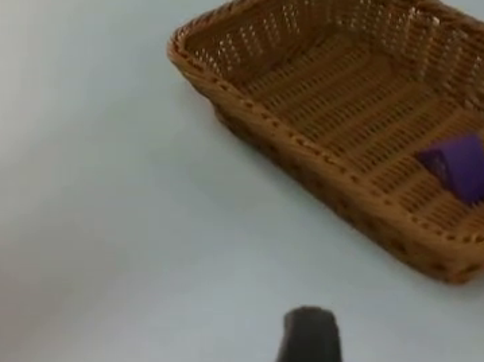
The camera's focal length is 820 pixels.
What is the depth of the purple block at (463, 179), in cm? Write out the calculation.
True span ~ 4.5 cm
Opposite edges: (445, 141), (475, 202)
Apparent span = sqrt((475 - 445)**2 + (202 - 141)**2) = 68 px
Depth = focal length * true span / apparent span = 820 * 4.5 / 68 = 54.3 cm
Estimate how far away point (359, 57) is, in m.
0.68
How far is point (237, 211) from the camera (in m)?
0.56
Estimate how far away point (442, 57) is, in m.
0.63
